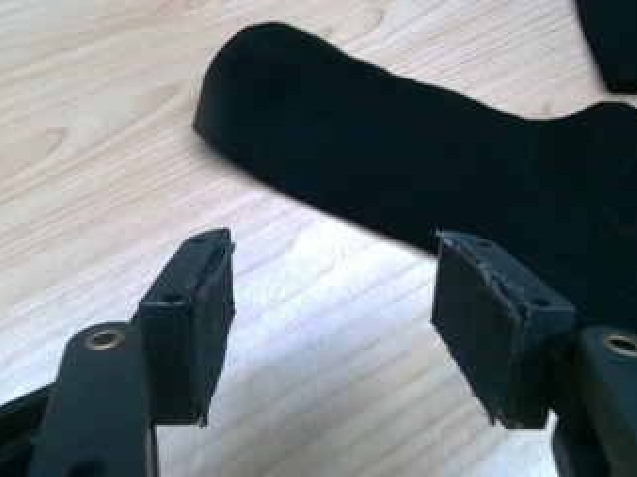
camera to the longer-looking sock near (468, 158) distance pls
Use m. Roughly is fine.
0.17 metres
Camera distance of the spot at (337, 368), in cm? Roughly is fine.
13 centimetres
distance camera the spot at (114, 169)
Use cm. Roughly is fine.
16 centimetres
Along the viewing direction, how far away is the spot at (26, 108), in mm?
172 millimetres
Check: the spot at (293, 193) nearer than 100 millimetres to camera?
No
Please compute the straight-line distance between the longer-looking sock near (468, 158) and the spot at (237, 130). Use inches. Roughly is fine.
4 inches
